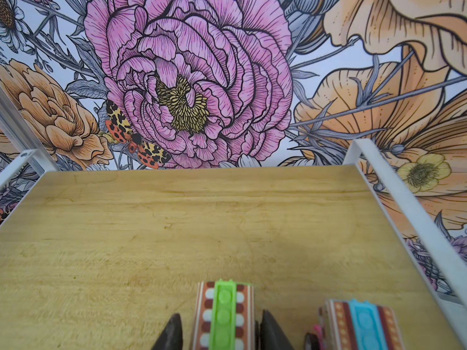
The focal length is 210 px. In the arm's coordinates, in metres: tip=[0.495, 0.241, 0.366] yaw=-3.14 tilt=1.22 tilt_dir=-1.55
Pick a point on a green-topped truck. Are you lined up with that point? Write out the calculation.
Green-topped truck: at (223, 307)
Spot straight below the gripper: (218, 324)
Offset right in the image ≈ 0.002 m
Offset up in the image ≈ 0.003 m
Image right, in the arm's axes = (cos(yaw), sin(yaw)) = (cos(-3.14), sin(-3.14)) = (-1.000, -0.002)
Image up, in the arm's axes = (-sin(yaw), cos(yaw)) = (0.002, -1.000)
Move = offset right * image right + offset up * image up = 0.002 * (-1.000, -0.002) + 0.003 * (0.002, -1.000) = (-0.002, -0.003) m
New position = tip + move = (0.495, 0.241) + (-0.002, -0.003) = (0.493, 0.238) m
Length of the move = sqrt((-0.002)^2 + (-0.003)^2) = 0.004 m
Lined up (within 0.02 m)? 0.004 < 0.02, so yes
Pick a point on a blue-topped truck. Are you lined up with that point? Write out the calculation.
Blue-topped truck: at (364, 337)
Spot straight below the gripper: (218, 324)
Offset right in the image ≈ 0.054 m
Offset up in the image ≈ -0.008 m
Image right, in the arm's axes = (cos(yaw), sin(yaw)) = (cos(-3.14), sin(-3.14)) = (-1.000, -0.002)
Image up, in the arm's axes = (-sin(yaw), cos(yaw)) = (0.002, -1.000)
Move = offset right * image right + offset up * image up = 0.054 * (-1.000, -0.002) + (-0.008) * (0.002, -1.000) = (-0.054, 0.008) m
New position = tip + move = (0.495, 0.241) + (-0.054, 0.008) = (0.441, 0.249) m
Length of the move = sqrt((-0.054)^2 + 0.008^2) = 0.055 m
Lined up (within 0.02 m)? 0.055 >= 0.02, so no
